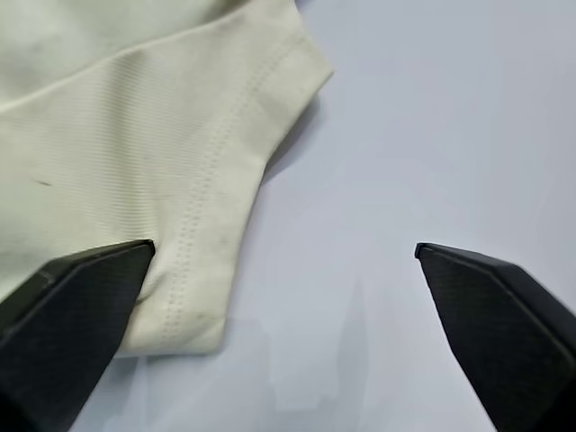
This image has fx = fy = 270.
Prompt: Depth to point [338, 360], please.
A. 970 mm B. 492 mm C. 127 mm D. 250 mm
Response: C. 127 mm

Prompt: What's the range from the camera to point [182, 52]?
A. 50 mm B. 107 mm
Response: B. 107 mm

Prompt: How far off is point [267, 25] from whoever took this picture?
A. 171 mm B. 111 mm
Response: B. 111 mm

